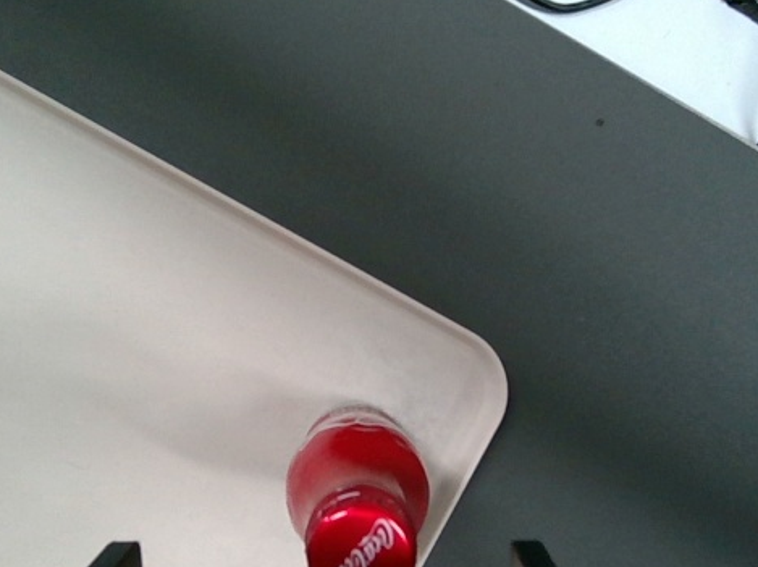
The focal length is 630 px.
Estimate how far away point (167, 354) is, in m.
0.327
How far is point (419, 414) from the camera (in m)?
0.333
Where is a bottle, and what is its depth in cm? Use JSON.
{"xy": [353, 493], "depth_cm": 17.9}
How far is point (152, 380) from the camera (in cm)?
32.6
